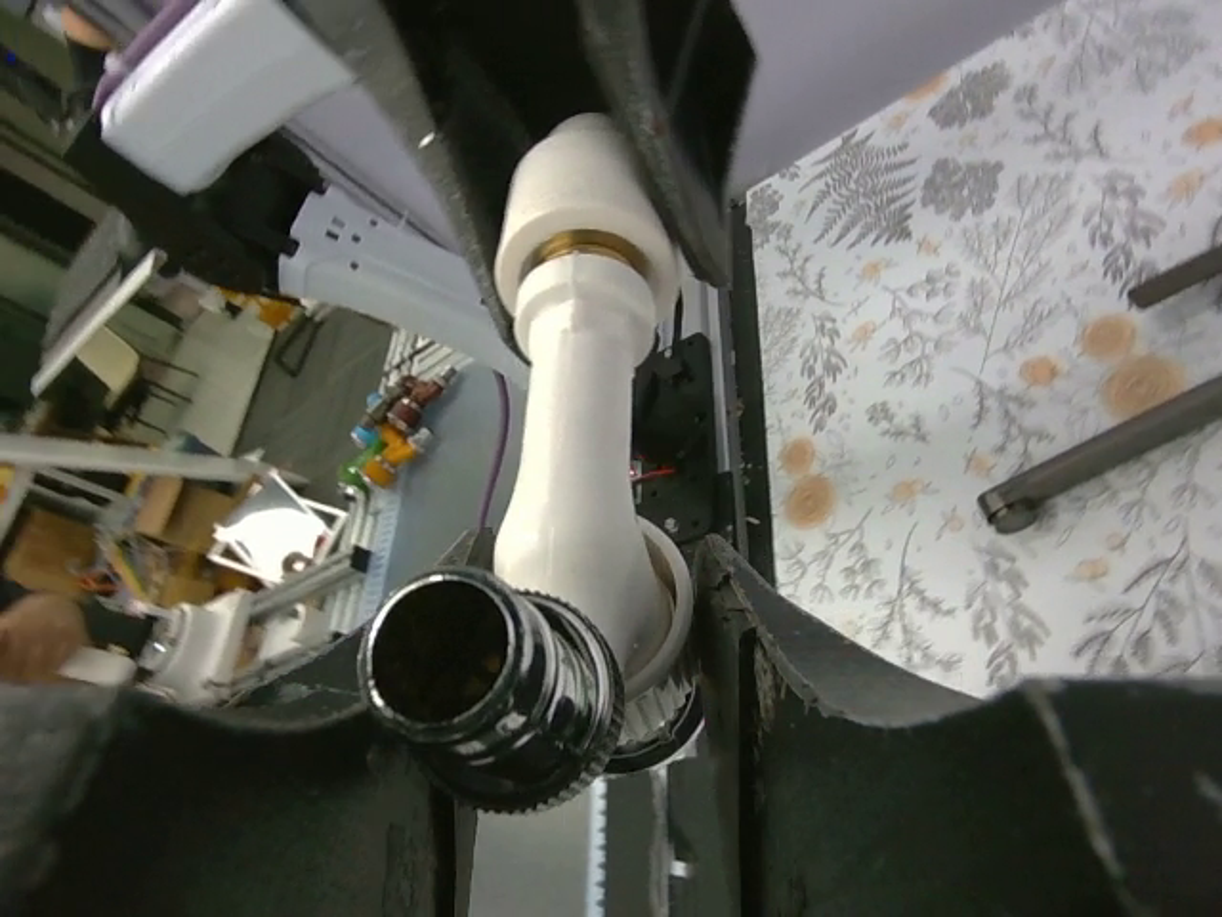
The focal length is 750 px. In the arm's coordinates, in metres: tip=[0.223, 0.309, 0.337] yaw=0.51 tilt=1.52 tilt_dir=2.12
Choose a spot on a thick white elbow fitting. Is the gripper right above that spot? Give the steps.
Thick white elbow fitting: pixel (587, 262)
Going straight down, the gripper lands at: (1030, 800)
Gap right in the image ≈ 0.026 m (measured in the arm's xy plane; from this camera angle, the point appears left of the landing spot)
Gap up in the image ≈ 0.036 m
Image right, in the arm's axes = (cos(yaw), sin(yaw)) = (cos(0.51), sin(0.51)) = (0.873, 0.488)
Image up, in the arm's axes = (-sin(yaw), cos(yaw)) = (-0.488, 0.873)
Move = gap right * image right + gap up * image up = 0.026 * (0.873, 0.488) + 0.036 * (-0.488, 0.873) = (0.005, 0.044) m
Target = tip + move = (0.223, 0.309) + (0.005, 0.044) = (0.228, 0.353) m
Distance to move = sqrt(0.005^2 + 0.044^2) = 0.044 m
Lined up (within 0.02 m)? 0.044 >= 0.02, so no
